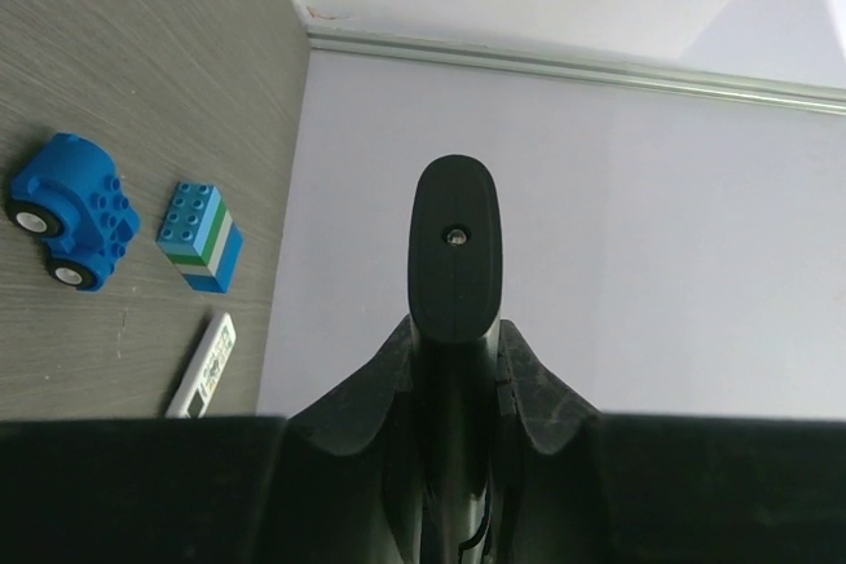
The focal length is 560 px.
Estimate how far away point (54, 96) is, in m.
0.336
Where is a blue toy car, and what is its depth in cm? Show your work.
Position in the image: (70, 207)
Endpoints: (45, 244), (115, 173)
Span in pixels = √((115 - 45)² + (244 - 173)²) = 100 px
Physical span ≈ 5.7 cm
Depth = focal length · physical span / span in pixels = 560 · 5.7 / 100 = 31.9 cm
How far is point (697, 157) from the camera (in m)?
0.909
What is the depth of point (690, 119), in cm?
91.6
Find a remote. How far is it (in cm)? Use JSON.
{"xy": [192, 399], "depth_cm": 52.7}
